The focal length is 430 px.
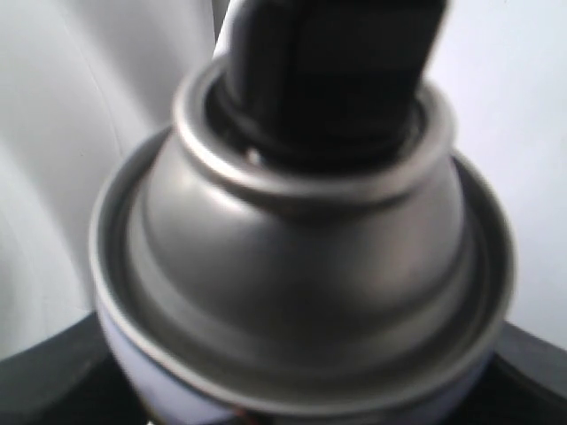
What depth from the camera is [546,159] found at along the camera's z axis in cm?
14.3

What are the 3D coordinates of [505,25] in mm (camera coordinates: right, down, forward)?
(81, -61, 160)

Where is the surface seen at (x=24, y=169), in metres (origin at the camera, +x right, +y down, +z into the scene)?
(-0.432, -0.039, 0.739)

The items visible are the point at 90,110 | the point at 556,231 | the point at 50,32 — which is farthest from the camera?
the point at 90,110

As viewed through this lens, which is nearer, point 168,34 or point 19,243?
point 168,34

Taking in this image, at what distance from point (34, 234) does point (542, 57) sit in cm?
85.8

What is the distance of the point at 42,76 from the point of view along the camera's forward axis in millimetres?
650

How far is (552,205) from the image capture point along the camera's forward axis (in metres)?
0.141

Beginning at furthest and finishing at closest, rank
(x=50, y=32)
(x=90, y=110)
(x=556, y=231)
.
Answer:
(x=90, y=110) > (x=50, y=32) > (x=556, y=231)

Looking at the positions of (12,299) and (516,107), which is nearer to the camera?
(516,107)

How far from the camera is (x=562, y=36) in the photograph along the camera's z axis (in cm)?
14.2

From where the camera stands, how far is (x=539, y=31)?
0.487 ft

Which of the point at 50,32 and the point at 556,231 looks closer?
the point at 556,231

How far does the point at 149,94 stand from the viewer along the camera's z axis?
28.36 inches

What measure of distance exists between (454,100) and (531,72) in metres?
0.032

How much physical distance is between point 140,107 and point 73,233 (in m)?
0.291

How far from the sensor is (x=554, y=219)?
140mm

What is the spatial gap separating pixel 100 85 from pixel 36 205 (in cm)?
27.0

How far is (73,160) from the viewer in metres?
0.755

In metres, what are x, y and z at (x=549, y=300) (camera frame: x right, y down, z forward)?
(0.085, 0.034, 0.140)

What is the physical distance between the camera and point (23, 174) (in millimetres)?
745

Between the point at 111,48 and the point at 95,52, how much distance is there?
2.4 cm
